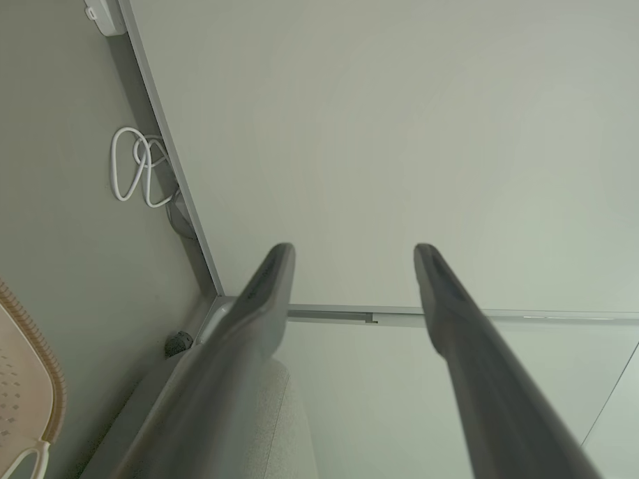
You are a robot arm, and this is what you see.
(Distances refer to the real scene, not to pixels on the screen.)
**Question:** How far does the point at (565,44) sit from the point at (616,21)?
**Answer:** approx. 8.5 centimetres

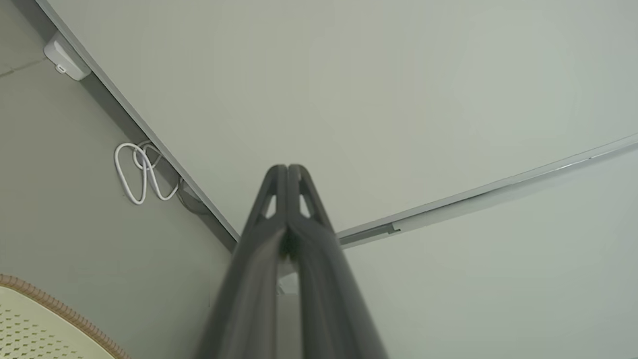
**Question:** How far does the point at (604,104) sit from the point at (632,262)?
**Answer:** approx. 59.9 centimetres

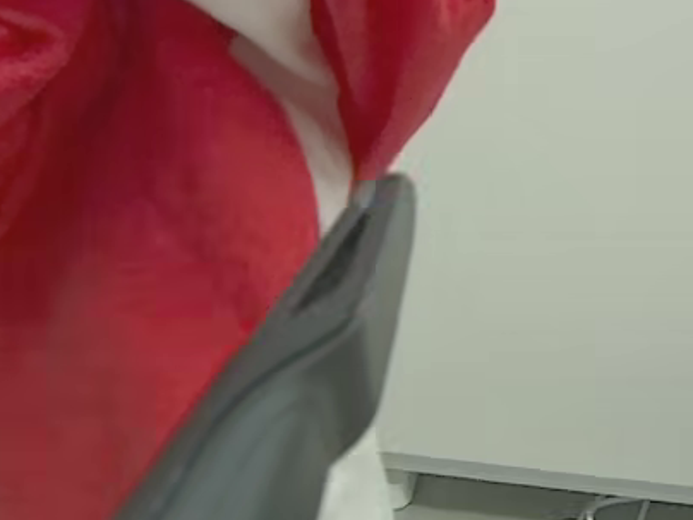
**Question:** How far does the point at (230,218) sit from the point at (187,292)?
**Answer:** approx. 1.5 centimetres

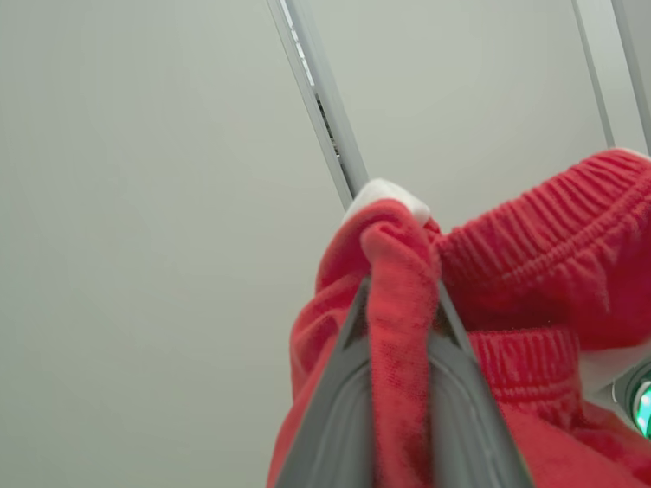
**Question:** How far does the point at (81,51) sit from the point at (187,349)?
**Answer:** approx. 43.2 centimetres

